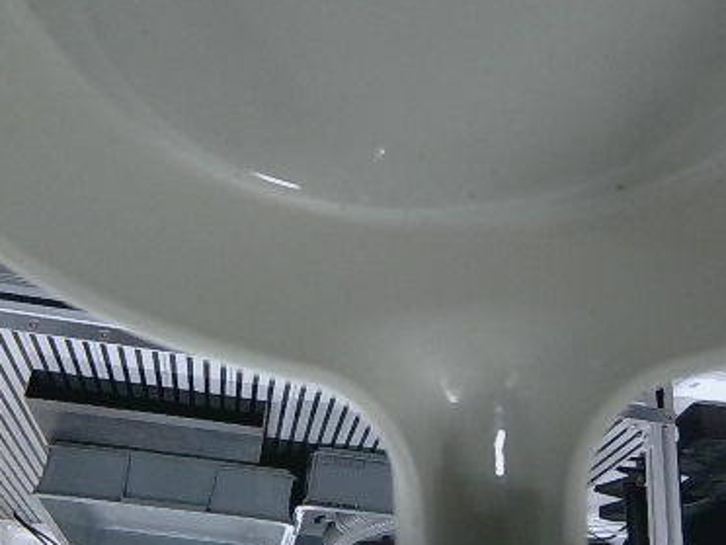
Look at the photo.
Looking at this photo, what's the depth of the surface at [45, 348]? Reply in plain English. That's 1.086 metres.
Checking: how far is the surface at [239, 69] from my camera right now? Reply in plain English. 0.191 metres, roughly.
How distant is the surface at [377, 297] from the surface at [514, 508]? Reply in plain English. Roughly 0.048 metres in a straight line.
